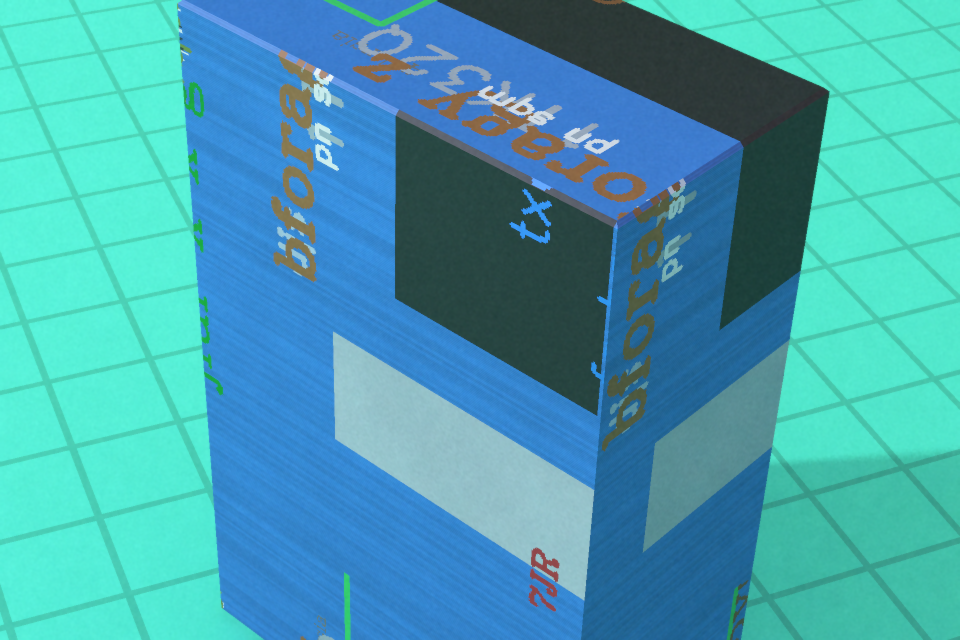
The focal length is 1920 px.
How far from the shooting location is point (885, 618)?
17.06 inches

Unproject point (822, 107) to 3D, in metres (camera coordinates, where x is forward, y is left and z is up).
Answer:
(0.320, -0.057, 0.035)

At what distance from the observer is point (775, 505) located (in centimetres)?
46.2

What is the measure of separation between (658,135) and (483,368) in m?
0.05

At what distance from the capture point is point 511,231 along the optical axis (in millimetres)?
303

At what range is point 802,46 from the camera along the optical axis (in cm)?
64.2

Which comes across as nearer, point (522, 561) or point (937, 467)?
point (522, 561)

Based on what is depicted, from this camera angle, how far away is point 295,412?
1.216 feet

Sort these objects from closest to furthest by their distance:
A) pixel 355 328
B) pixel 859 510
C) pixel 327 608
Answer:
pixel 355 328
pixel 327 608
pixel 859 510

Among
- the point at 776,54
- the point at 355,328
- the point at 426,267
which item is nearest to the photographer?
the point at 426,267

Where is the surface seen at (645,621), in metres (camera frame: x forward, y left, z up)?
(0.357, -0.031, -0.056)

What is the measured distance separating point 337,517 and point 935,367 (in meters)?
0.20

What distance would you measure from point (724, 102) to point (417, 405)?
77mm

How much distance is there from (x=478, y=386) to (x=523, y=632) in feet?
0.17

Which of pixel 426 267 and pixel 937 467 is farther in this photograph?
pixel 937 467

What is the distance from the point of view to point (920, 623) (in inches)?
17.03

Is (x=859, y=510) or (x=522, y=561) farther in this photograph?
(x=859, y=510)

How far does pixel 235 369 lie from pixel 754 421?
102 mm

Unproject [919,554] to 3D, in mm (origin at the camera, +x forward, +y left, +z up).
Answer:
(450, -103, -55)

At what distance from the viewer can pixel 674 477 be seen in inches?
13.36

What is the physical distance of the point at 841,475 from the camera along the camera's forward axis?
471 mm

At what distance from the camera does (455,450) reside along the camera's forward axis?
340mm
